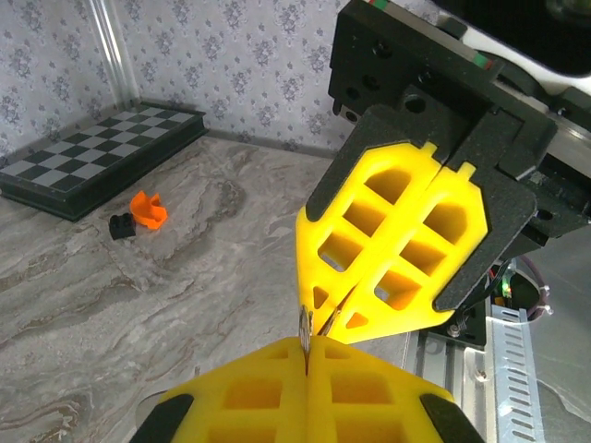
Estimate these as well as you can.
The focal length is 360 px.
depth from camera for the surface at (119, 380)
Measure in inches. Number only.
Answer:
14
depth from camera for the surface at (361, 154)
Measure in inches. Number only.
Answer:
4
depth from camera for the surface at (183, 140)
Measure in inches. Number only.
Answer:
29
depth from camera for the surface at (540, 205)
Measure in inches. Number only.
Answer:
5
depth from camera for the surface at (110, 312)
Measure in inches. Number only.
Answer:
17
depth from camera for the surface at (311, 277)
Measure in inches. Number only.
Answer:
4
